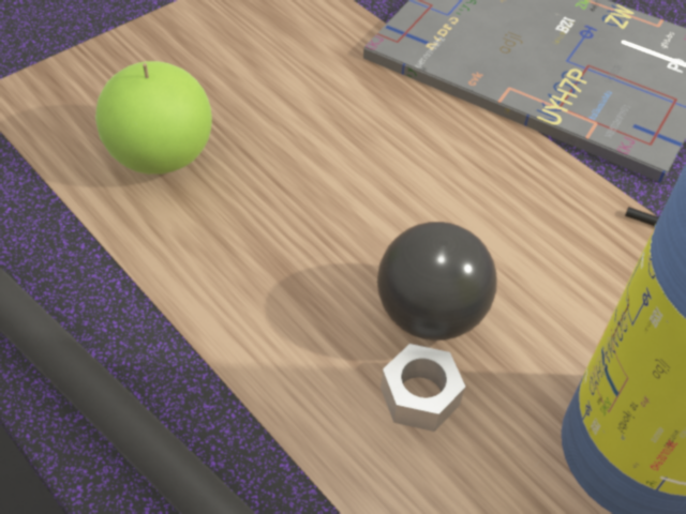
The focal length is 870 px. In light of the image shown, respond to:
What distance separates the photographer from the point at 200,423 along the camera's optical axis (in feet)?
1.531

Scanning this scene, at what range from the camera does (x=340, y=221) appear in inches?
21.94

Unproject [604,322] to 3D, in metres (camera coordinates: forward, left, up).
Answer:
(0.515, -0.154, -0.039)

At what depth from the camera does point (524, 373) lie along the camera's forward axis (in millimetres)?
491

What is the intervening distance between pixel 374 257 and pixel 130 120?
17.0 centimetres

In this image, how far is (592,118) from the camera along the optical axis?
0.610m

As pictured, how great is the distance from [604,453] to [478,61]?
33.1cm

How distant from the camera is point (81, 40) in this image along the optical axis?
0.663m

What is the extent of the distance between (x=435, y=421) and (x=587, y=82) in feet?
1.001

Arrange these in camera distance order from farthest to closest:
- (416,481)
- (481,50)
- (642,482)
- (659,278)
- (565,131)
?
(481,50) → (565,131) → (416,481) → (642,482) → (659,278)

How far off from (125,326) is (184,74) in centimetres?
16.4

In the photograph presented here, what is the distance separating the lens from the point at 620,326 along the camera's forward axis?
379 millimetres

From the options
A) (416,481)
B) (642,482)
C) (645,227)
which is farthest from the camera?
(645,227)

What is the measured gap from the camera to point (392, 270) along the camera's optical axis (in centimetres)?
46.8

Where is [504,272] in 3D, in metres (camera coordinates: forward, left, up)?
(0.536, -0.099, -0.010)

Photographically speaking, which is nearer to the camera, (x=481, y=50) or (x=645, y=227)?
(x=645, y=227)

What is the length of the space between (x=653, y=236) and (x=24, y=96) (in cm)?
45.5

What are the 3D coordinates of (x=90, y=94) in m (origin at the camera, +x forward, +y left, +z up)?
(0.624, 0.180, 0.116)

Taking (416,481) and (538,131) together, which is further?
(538,131)

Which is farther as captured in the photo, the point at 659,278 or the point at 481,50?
the point at 481,50

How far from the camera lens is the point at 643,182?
589 mm

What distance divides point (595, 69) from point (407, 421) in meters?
0.326

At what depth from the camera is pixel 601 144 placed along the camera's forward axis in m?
0.594
